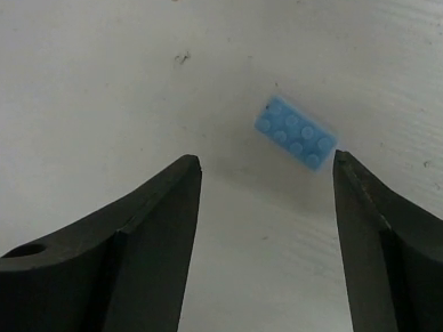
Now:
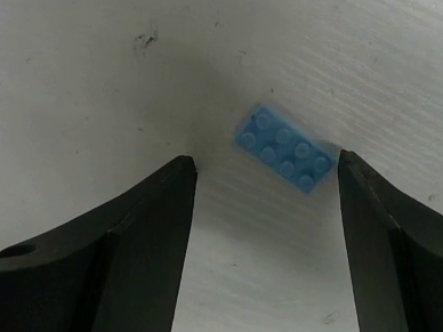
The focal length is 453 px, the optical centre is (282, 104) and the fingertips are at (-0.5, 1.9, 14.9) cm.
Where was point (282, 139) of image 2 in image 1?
[291, 123]
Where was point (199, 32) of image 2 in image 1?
[218, 47]
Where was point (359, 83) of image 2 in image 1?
[345, 70]
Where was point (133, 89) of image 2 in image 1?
[175, 96]
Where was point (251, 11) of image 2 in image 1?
[253, 26]
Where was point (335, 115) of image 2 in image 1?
[330, 99]
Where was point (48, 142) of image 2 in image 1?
[119, 144]
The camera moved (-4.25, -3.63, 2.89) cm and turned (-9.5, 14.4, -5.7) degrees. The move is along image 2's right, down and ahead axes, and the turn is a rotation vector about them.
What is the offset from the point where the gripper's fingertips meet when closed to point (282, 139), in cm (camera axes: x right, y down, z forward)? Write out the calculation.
In image 1: (291, 123)
Lens distortion: small
Corrected for the turn = (291, 123) rotated by (9.5, -14.4, 5.7) degrees = (177, 42)
Shift in x = 177 - 282 = -105 px
Pixels from centre = 177 - 282 = -105 px
Depth = (focal length × move right - pixels from centre × move ahead) / shift = (453 × (-4.25) - (-105) × 2.89) / (-105) = (-1925.25 - (-303.45)) / (-105) = -1621.8 / (-105) = 15.4 cm
Right of the camera = (x - centre x) × depth / focal length = (282 - 282) × 15.4 / 453 = 0.0 cm
Down from the camera = (y - centre y) × depth / focal length = (139 - 104) × 15.4 / 453 = 1.2 cm
Offset = (right, down, depth) - fingertips = (0.0, 1.2, 15.4) - (-0.5, 1.9, 14.9) = (0.5, -0.7, 0.5) cm
Would the fingertips close on that exact spot? maybe
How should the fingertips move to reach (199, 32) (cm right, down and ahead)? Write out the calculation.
In image 1: (218, 47)
Lens distortion: small
Corrected for the turn = (218, 47) rotated by (9.5, -14.4, 5.7) degrees = (101, -52)
Shift in x = 101 - 199 = -98 px
Pixels from centre = 101 - 282 = -181 px
Depth = (focal length × move right - pixels from centre × move ahead) / shift = (453 × (-4.25) - (-181) × 2.89) / (-98) = (-1925.25 - (-523.09)) / (-98) = -1402.16 / (-98) = 14.3 cm
Right of the camera = (x - centre x) × depth / focal length = (199 - 282) × 14.3 / 453 = -2.6 cm
Down from the camera = (y - centre y) × depth / focal length = (32 - 104) × 14.3 / 453 = -2.3 cm
Offset = (right, down, depth) - fingertips = (-2.6, -2.3, 14.3) - (-0.5, 1.9, 14.9) = (-2.1, -4.2, -0.6) cm
Would the fingertips close on that exact spot? no
